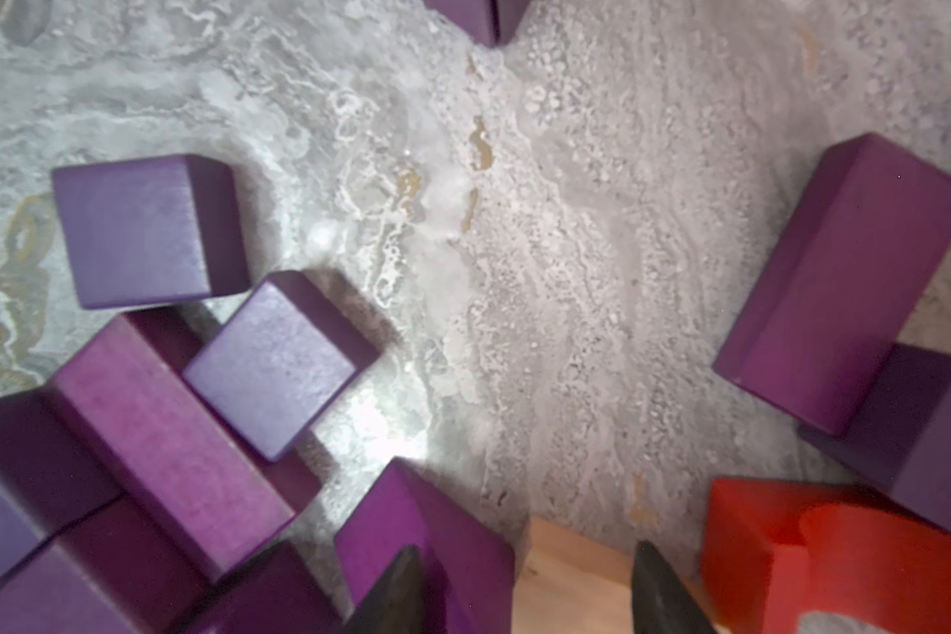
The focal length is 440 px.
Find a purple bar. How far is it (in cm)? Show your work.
Position in the image: (283, 358)
Opposite edges: (232, 317), (327, 407)
Size in the image = √((327 - 232)² + (407 - 317)²) = 131 px
Physical size ≈ 2.8 cm
Depth = focal length · physical size / size in the image = 440 · 2.8 / 131 = 9.4 cm
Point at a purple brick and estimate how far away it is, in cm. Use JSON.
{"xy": [869, 233], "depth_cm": 9.6}
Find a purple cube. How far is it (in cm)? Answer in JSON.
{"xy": [148, 214], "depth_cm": 9.5}
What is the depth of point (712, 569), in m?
0.116
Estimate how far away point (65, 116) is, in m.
0.107
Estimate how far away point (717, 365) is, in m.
0.112
